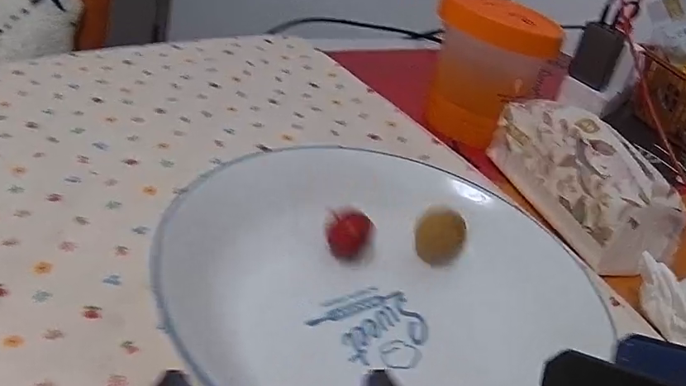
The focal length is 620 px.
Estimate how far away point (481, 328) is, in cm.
28.4
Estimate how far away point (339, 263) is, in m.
0.302
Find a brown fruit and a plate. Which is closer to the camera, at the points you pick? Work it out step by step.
Brown fruit: at (439, 236), depth ≈ 30.5 cm
Plate: at (283, 326), depth ≈ 26.4 cm
Compare the depths: 26.4 < 30.5
Closer: plate
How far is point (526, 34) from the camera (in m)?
0.395
